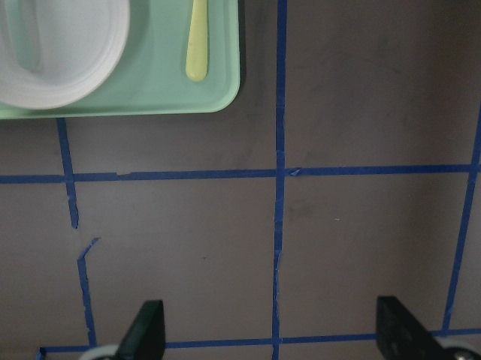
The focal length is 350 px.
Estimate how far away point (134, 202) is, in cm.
41.1
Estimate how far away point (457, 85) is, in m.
0.391
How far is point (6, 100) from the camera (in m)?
0.353
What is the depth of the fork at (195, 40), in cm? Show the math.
Actual span ~ 2.0 cm
Edges: (188, 40), (207, 40)
Span in the image = 207 - 188 = 19 px
Distance = focal length * actual span / span in the image = 350 * 2.0 / 19 = 36.8 cm
